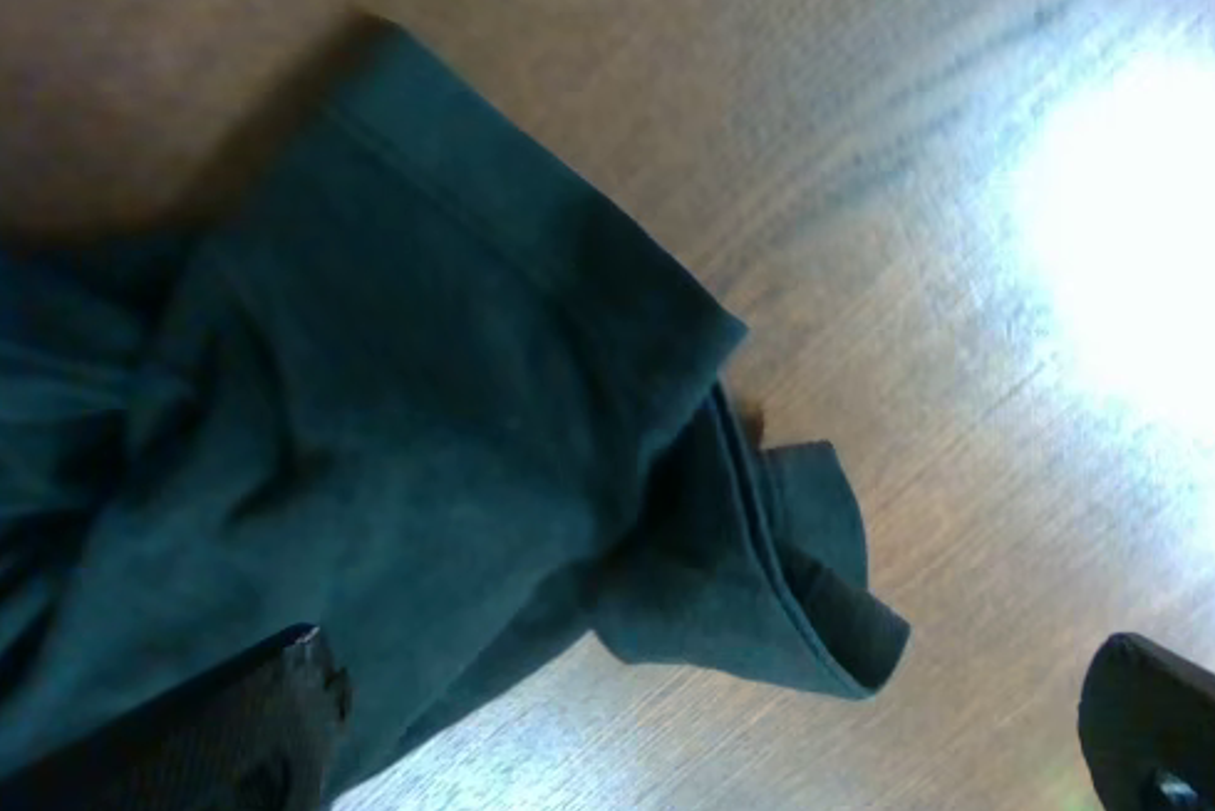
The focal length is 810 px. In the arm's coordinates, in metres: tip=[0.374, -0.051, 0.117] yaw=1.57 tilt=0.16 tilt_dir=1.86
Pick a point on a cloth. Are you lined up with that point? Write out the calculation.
Cloth: pixel (350, 415)
Going straight down, the gripper lands at: (661, 438)
Error right in the image ≈ -0.060 m
Error up in the image ≈ 0.001 m
Image right, in the arm's axes = (cos(yaw), sin(yaw)) = (cos(1.57), sin(1.57)) = (0.001, 1.000)
Image up, in the arm's axes = (-sin(yaw), cos(yaw)) = (-1.000, 0.001)
Move = error right × image right + error up × image up = -0.060 × (0.001, 1.000) + 0.001 × (-1.000, 0.001) = (-0.001, -0.060) m
Goal = tip + move = (0.374, -0.051) + (-0.001, -0.060) = (0.373, -0.111) m
Distance to move = √((-0.001)² + (-0.060)²) = 0.060 m
Lined up (within 0.02 m)? 0.060 ≥ 0.02, so no
